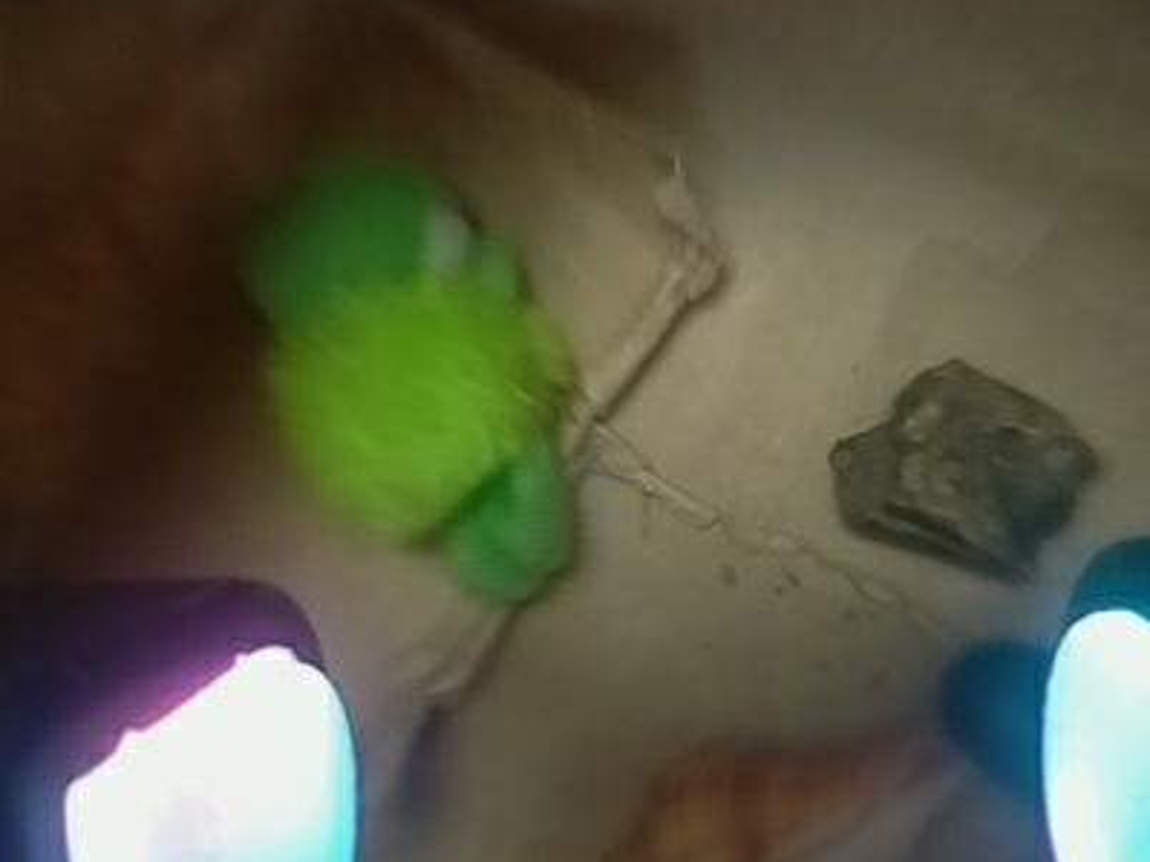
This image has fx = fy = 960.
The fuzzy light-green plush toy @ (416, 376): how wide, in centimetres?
4.3 cm, roughly.

